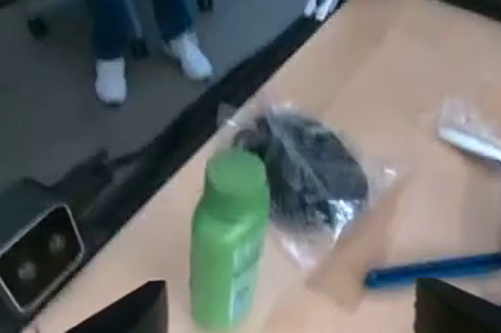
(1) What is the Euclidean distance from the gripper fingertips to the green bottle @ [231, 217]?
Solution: 8.0 cm.
